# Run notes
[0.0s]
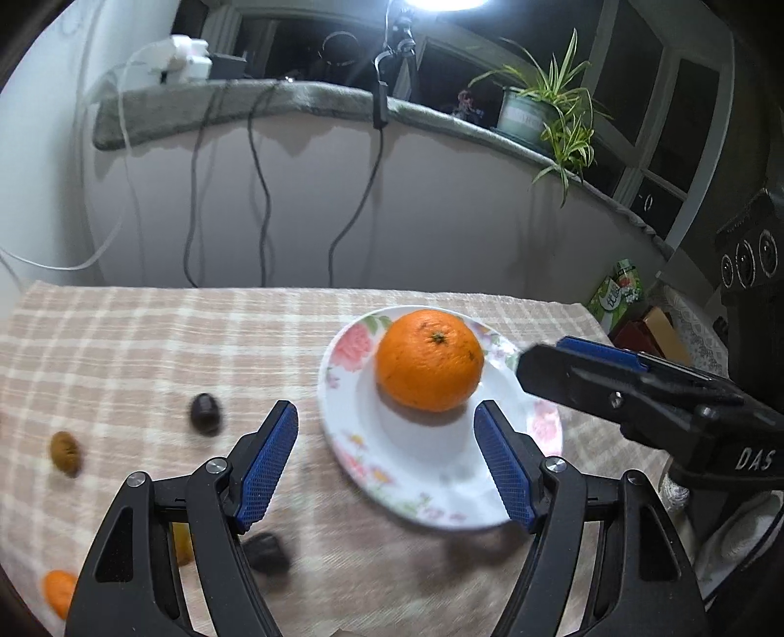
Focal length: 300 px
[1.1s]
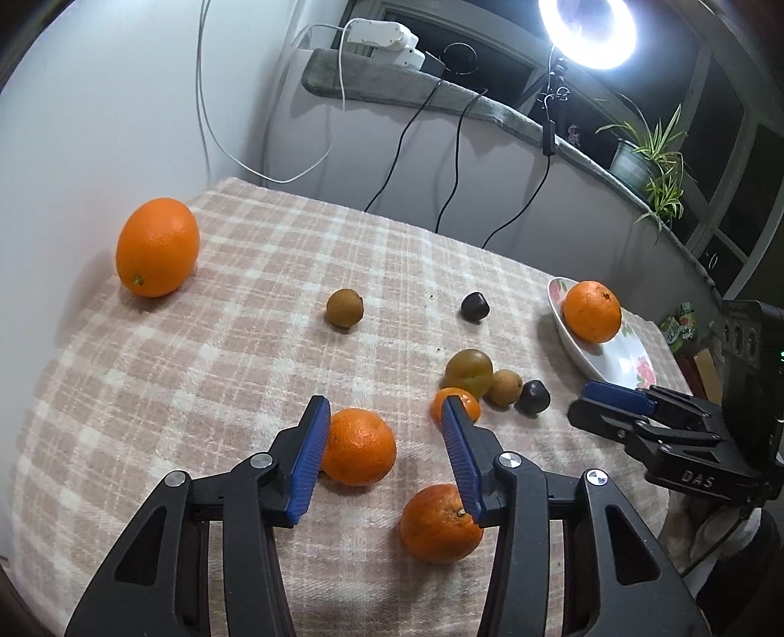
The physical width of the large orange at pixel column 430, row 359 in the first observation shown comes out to 7.0 cm.
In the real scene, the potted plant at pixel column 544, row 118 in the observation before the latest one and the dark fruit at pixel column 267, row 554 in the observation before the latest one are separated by 65.2 cm, point to point.
